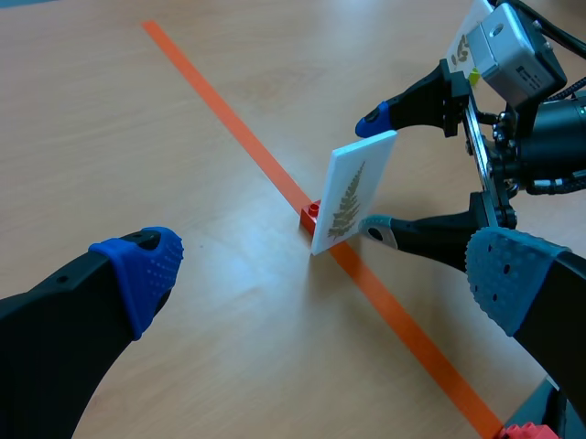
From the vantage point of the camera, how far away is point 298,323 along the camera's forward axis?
270mm

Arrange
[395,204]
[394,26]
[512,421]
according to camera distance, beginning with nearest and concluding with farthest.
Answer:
[512,421]
[395,204]
[394,26]

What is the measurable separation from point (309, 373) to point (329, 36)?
1.407 feet

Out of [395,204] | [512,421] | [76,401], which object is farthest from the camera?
[395,204]

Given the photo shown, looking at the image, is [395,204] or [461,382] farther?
[395,204]

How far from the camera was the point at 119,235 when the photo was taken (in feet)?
0.944

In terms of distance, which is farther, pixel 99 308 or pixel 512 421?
pixel 512 421

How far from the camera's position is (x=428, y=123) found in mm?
280

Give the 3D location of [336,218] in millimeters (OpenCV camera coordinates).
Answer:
(30, -7, 269)

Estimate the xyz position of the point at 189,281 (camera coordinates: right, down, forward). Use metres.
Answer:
(-0.081, 0.042, 0.276)

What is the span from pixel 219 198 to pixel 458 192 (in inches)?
9.27

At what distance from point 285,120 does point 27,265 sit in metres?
0.265

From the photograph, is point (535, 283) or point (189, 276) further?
point (189, 276)

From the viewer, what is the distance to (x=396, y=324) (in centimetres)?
27.9

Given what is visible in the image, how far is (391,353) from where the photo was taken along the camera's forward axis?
10.48 inches

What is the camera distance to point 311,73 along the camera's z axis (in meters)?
0.433

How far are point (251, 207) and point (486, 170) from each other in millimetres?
186

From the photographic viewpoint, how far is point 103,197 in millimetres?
305

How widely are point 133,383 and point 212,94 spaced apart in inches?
11.54

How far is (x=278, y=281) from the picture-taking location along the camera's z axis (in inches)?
11.25

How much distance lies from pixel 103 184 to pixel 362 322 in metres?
0.247

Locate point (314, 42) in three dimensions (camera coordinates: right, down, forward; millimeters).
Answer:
(25, -242, 469)

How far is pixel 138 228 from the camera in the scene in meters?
0.293
